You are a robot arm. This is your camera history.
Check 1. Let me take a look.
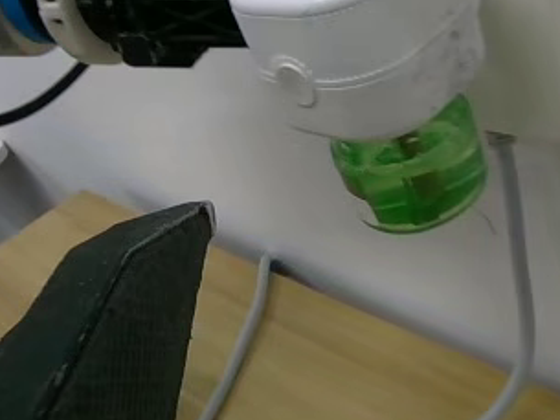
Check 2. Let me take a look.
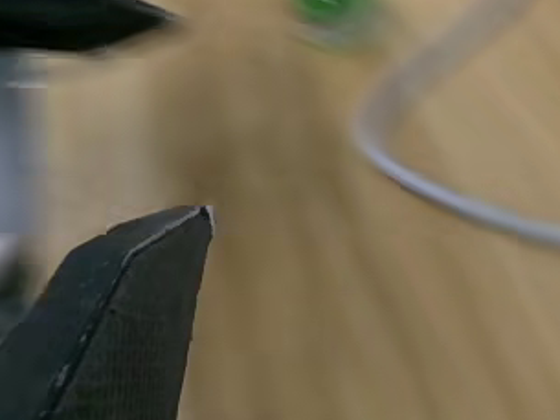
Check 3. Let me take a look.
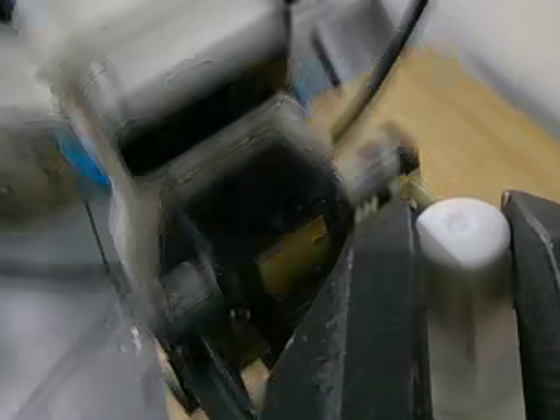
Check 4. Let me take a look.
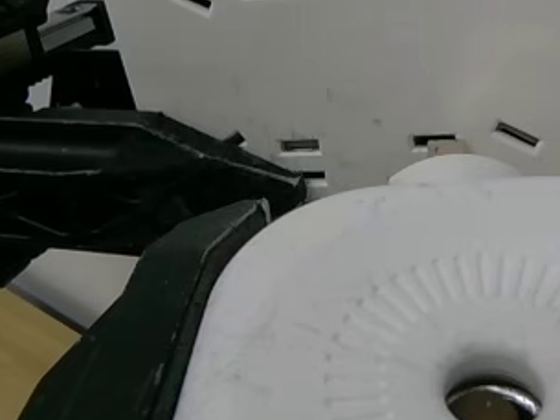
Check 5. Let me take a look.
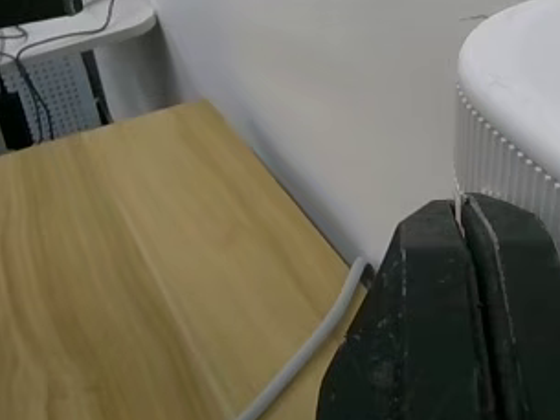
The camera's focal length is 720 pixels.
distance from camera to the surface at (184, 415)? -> ~15.5 in
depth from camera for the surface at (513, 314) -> ~2.6 in
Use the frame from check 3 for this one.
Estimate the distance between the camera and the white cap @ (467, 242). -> ~3.6 in
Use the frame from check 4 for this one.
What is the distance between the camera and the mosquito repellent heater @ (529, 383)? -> ~2.6 in
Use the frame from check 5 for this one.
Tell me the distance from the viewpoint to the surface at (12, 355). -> ~17.7 in
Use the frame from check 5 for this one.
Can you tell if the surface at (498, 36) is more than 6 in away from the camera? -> no
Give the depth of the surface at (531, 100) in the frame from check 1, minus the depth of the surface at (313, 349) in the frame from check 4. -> 6.4 in
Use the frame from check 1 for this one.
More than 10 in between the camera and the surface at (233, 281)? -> yes
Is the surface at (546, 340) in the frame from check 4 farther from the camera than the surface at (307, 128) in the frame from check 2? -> no
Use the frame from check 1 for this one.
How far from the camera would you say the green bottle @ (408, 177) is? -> ~7.9 in
